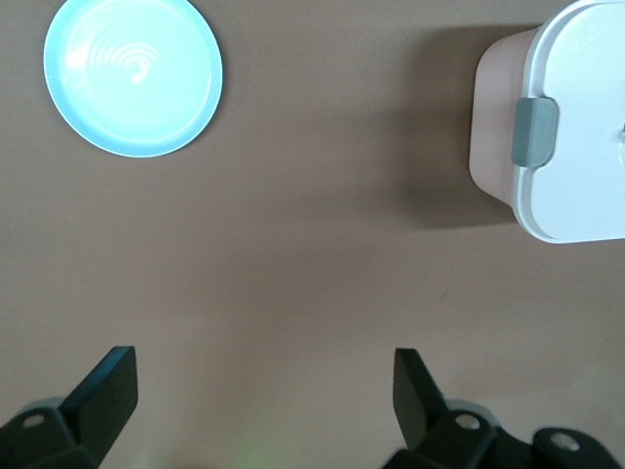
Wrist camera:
Left or right: which way must the jaws travel to line up with the light blue plate @ 132,68?
left

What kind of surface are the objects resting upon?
They are resting upon a plain, smooth, greyish-beige surface.

fingertips to the white lidded box @ 588,148, forward component along the approach axis only?
267mm

What depth does the camera see the light blue plate @ 132,68 at?
480mm

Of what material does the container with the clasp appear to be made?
The container appears to be made of plastic.

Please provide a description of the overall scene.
A round light blue plate lies at the upper left, and a pale container with a white lid and a grey-blue clasp is partly visible at the upper right. Two black gripper fingers extend into view from the bottom edge. The area between them is largely empty, apart from soft shadows and reflections.

